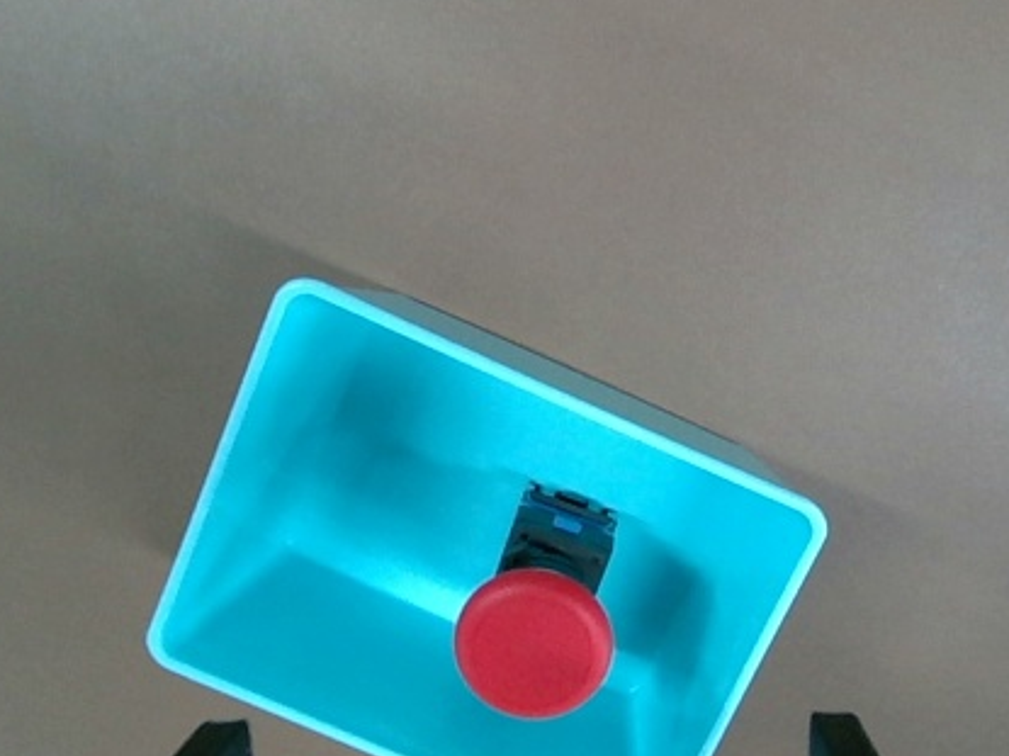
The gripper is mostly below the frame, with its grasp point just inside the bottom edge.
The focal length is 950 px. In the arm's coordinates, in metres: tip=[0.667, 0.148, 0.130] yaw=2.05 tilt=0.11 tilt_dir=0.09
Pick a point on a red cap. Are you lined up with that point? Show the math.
Red cap: pixel (533, 645)
Going straight down, the gripper lands at: (563, 590)
Gap right in the picture: about -0.006 m
Gap up in the picture: about -0.012 m
Picture right, in the arm's axes = (cos(yaw), sin(yaw)) = (cos(2.05), sin(2.05)) = (-0.461, 0.887)
Picture up, in the arm's axes = (-sin(yaw), cos(yaw)) = (-0.887, -0.461)
Move = gap right * picture right + gap up * picture up = -0.006 * (-0.461, 0.887) + (-0.012) * (-0.887, -0.461) = (0.013, 0.000) m
Target = tip + move = (0.667, 0.148) + (0.013, 0.000) = (0.680, 0.148) m
Distance to move = sqrt(0.013^2 + 0.000^2) = 0.013 m
Lined up (within 0.02 m)? 0.013 < 0.02, so yes
